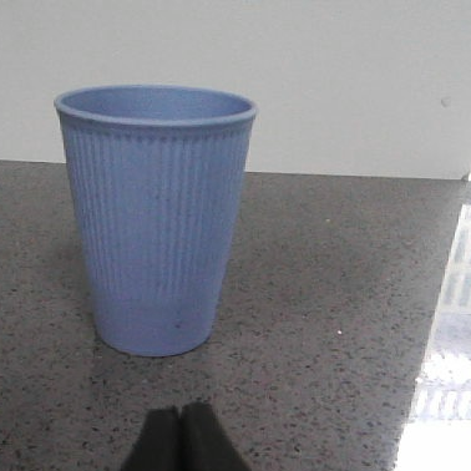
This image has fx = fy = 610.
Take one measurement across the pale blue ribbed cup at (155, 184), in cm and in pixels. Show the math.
True size ≈ 12.2 cm
Opposite edges: (155, 86), (155, 355)
Size in pixels = 355 - 86 = 269 px
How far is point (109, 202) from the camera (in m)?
0.234
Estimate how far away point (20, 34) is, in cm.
50.6
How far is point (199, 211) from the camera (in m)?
0.237
